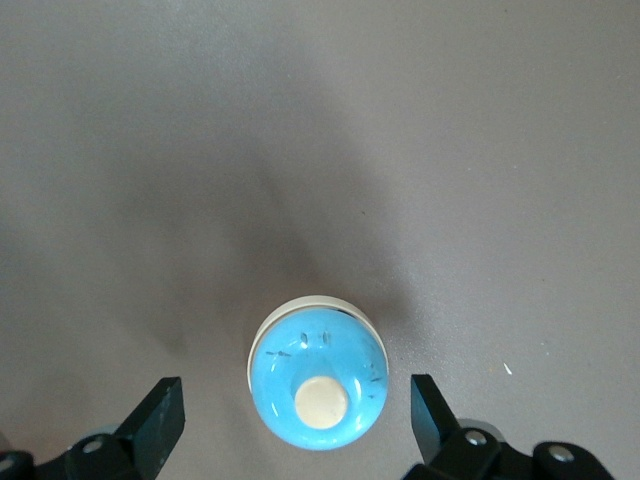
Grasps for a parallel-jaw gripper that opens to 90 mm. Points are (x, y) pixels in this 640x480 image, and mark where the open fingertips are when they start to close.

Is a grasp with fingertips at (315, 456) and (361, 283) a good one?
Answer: Yes

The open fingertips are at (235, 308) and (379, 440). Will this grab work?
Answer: Yes

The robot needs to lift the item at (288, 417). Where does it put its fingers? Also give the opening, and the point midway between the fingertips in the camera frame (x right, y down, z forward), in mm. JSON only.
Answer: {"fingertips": [[222, 362], [406, 364]], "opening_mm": 82, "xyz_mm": [-4, 54, 172]}

